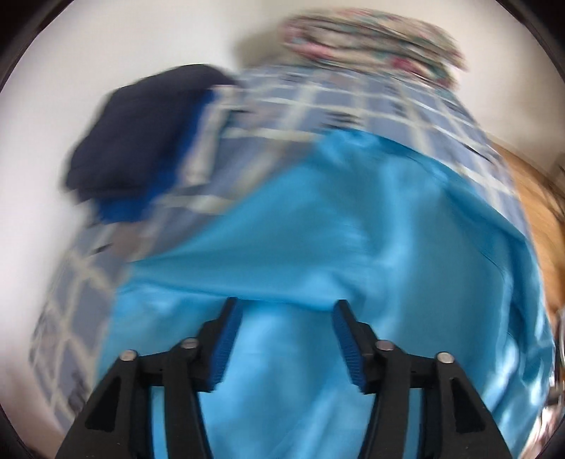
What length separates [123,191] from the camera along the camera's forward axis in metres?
0.261

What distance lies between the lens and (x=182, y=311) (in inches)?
9.05

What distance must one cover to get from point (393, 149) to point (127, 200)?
0.451 meters

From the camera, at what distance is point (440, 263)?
212mm

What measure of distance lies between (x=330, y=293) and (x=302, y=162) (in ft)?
0.684

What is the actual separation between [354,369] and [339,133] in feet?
1.094

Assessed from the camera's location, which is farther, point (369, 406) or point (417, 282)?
point (417, 282)

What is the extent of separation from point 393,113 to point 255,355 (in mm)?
569

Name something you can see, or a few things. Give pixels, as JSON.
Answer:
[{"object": "floral pillow", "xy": [371, 42]}]

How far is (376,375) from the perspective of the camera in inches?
2.59

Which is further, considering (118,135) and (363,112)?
(363,112)

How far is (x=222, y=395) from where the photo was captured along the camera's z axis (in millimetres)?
176

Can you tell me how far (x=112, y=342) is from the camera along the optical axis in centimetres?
21.8

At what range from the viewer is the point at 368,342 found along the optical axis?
80 millimetres

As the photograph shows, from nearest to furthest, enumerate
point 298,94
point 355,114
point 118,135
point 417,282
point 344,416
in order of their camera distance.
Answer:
1. point 344,416
2. point 417,282
3. point 118,135
4. point 355,114
5. point 298,94

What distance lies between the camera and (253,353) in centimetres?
19.6

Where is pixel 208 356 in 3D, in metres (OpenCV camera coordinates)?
(-0.028, 0.042, 0.070)

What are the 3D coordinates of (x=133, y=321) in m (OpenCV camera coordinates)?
(-0.201, 0.103, 0.226)
